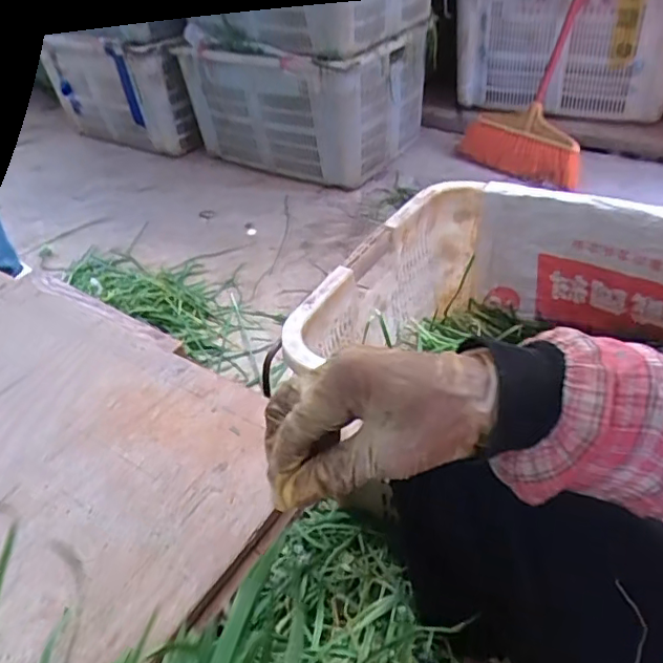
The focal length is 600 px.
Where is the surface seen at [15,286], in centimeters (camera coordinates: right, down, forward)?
(-37.7, -5.3, 71.2)

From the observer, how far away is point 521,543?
448mm

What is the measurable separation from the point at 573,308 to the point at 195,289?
31.58 inches

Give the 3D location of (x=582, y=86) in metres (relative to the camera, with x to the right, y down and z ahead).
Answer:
(0.706, -0.688, 1.679)

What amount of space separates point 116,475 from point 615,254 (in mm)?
695

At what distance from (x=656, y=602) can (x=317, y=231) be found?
1.18 metres

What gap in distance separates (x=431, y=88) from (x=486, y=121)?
0.19 meters

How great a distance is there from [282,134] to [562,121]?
2.506 feet

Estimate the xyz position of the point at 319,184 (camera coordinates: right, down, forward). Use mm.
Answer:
(-33, -404, 1640)

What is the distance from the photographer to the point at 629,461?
1.010 feet

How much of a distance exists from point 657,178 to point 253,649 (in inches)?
63.76

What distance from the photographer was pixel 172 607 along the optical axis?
0.41 meters

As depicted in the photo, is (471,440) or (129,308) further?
(129,308)

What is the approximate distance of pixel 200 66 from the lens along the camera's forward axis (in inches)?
63.62

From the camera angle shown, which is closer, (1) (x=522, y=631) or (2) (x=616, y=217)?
(1) (x=522, y=631)

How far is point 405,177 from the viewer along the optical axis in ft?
5.33

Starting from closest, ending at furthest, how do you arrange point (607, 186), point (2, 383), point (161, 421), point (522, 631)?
point (522, 631), point (161, 421), point (2, 383), point (607, 186)

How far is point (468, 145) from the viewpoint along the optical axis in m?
1.70

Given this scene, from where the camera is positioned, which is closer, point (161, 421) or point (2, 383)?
point (161, 421)

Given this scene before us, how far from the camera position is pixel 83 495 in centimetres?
48.6

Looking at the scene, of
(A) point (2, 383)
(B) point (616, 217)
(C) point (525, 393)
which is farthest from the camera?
(B) point (616, 217)

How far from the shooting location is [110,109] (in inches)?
73.01

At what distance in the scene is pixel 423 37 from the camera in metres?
1.51
